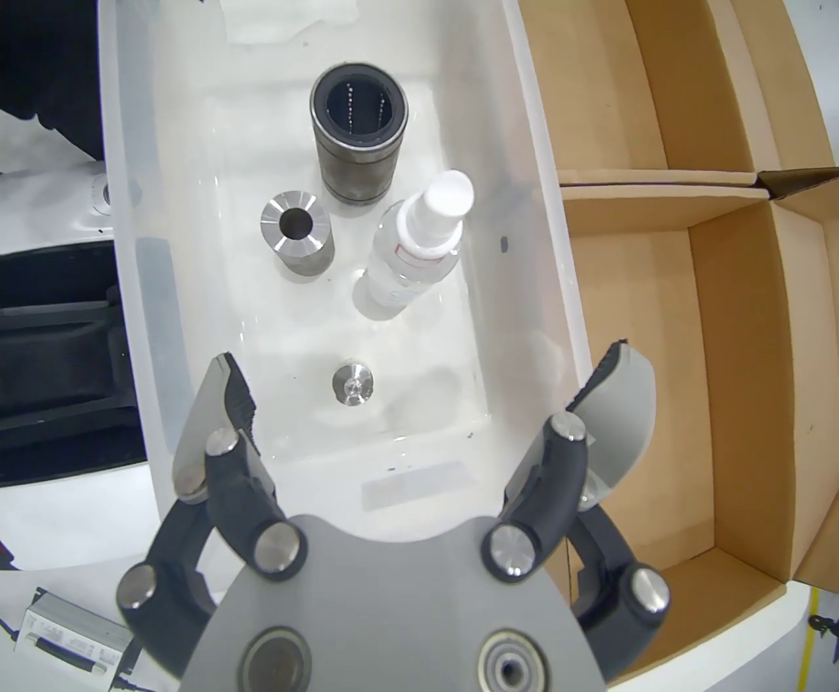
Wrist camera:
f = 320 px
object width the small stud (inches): 1.1
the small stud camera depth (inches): 8.6
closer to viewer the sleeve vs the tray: tray
